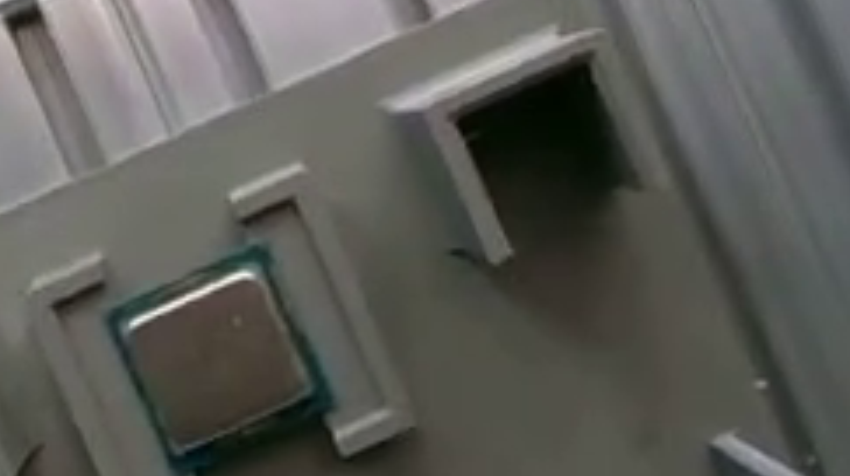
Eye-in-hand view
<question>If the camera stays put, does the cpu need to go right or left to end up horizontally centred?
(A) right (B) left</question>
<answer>A</answer>
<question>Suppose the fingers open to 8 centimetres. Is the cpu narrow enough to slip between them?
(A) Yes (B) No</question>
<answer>A</answer>
